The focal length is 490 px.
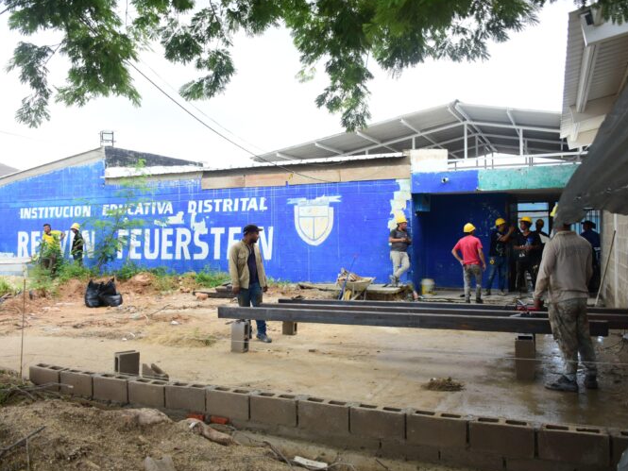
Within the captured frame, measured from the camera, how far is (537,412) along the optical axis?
166 inches

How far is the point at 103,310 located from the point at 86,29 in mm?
7977

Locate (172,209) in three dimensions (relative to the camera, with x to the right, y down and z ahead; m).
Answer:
(-4.48, -0.84, 15.67)

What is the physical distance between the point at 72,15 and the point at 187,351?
4603 millimetres

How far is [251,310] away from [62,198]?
1358 cm

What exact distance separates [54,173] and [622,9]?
1856 cm

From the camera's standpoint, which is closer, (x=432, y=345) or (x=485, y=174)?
(x=432, y=345)

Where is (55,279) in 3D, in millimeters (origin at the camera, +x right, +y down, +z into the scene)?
(-7043, 1208, 13491)

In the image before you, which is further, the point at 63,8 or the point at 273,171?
the point at 273,171

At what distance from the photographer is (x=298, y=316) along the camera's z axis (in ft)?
20.9

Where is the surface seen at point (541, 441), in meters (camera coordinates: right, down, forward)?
(1.57, 1.42, 3.40)

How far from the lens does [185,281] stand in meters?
14.2

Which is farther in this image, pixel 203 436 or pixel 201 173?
pixel 201 173

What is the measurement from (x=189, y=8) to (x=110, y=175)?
13236 mm

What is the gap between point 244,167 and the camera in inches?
571

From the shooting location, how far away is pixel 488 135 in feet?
57.0

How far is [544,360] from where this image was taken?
6100 mm

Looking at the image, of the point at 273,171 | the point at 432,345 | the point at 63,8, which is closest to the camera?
the point at 63,8

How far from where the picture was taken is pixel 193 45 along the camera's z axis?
4.77 meters

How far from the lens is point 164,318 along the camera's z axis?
9.50 metres

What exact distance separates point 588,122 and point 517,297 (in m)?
4.10

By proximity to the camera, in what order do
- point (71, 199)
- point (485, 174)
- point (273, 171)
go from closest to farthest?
point (485, 174)
point (273, 171)
point (71, 199)

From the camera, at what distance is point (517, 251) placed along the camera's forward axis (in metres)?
11.9
